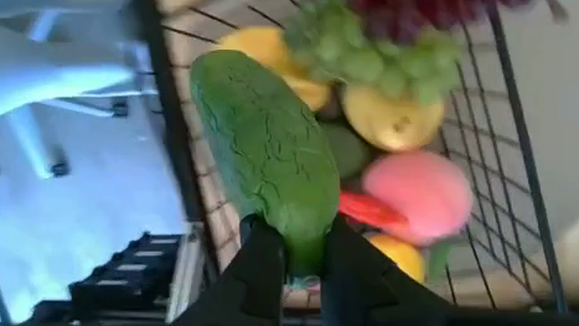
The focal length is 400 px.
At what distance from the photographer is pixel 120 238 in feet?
4.520

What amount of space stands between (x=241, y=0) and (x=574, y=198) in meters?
0.322

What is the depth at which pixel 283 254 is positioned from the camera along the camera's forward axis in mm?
79

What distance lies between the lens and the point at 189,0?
38.3cm

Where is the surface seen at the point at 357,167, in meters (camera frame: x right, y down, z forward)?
(0.050, 0.004, 0.304)

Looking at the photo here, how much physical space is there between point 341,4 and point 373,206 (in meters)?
0.138

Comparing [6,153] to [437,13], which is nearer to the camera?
[437,13]

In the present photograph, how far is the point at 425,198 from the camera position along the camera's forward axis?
0.914 feet

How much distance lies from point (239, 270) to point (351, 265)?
0.067 feet

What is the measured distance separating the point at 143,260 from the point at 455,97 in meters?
0.406

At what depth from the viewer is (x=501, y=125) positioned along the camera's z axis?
1.080 feet

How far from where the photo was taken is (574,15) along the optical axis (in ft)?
0.982

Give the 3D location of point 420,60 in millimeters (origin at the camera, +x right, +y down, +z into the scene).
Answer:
(76, -60, 241)

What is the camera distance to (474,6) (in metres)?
0.195

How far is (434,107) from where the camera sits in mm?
256

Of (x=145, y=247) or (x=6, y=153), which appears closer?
(x=145, y=247)

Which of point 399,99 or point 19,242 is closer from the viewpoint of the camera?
point 399,99

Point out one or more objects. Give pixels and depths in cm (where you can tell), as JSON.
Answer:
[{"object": "yellow lemon", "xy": [391, 118], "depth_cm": 27.3}, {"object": "green cucumber", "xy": [267, 149]}]
